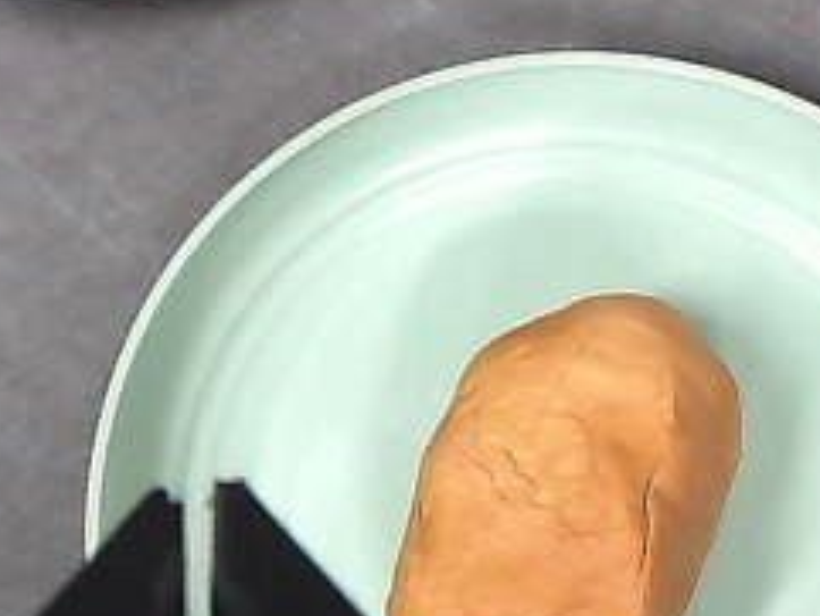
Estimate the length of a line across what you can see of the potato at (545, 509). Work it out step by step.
Real span ≈ 5.4 cm
Opposite edges: (426, 452), (700, 583)
Apparent span = √((700 − 426)² + (583 − 452)²) = 304 px
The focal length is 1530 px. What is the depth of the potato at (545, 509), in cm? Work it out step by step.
Depth = focal length × real span ÷ apparent span = 1530 × 5.4 ÷ 304 = 27.2 cm
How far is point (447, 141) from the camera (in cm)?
34.9
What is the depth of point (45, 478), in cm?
36.3
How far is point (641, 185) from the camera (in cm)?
34.2
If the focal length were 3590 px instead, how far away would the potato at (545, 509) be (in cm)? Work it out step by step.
Depth = focal length × real span ÷ apparent span = 3590 × 5.4 ÷ 304 = 63.8 cm
